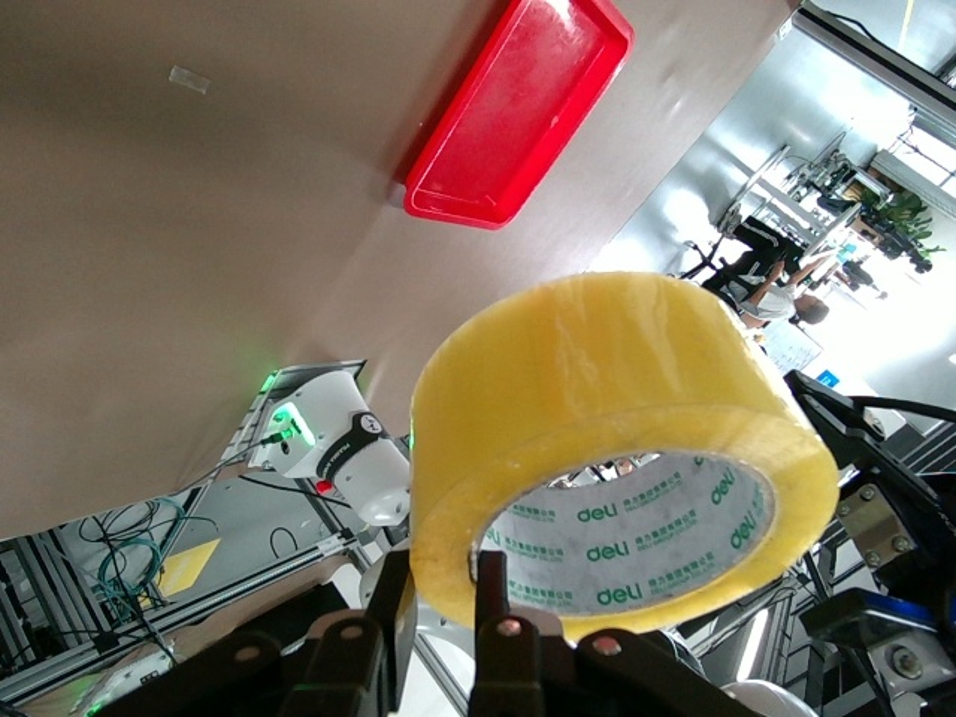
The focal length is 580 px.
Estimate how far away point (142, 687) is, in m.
0.101
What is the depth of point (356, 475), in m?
0.903
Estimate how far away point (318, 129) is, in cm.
59.2
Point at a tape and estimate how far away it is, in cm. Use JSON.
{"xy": [592, 369], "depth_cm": 11.9}
